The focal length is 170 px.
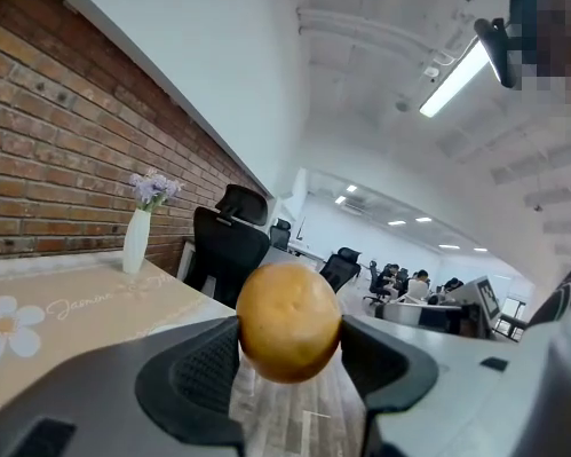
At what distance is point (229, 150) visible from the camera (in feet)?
3.784

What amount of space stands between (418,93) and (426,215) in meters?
2.037

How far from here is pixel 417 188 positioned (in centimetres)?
255.1

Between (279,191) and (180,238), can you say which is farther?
(279,191)

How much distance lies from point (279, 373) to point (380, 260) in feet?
19.408

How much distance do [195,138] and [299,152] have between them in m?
2.129

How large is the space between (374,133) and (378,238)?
3477 mm

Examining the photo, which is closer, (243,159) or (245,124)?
(245,124)

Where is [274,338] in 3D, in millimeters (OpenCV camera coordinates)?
(-6, 51, 72)

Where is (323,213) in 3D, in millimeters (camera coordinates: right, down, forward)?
(1195, -475, 5382)

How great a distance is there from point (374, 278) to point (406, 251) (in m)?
2.003

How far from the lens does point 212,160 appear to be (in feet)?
3.801

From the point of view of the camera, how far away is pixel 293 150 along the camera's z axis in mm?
2735

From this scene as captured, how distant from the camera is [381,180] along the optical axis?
2.614 meters

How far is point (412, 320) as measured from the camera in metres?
0.145

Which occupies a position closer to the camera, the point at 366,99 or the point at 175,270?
the point at 175,270

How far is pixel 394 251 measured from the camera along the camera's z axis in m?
5.006

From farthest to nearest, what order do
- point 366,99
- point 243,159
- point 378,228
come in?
point 378,228, point 366,99, point 243,159

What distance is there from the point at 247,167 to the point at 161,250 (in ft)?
3.141

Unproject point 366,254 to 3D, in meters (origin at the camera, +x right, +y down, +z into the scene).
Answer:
(2.579, 0.835, 5.130)

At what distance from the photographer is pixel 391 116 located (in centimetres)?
222.3

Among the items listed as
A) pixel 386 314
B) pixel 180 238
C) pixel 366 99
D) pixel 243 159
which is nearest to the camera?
pixel 386 314

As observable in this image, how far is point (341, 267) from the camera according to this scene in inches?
79.20
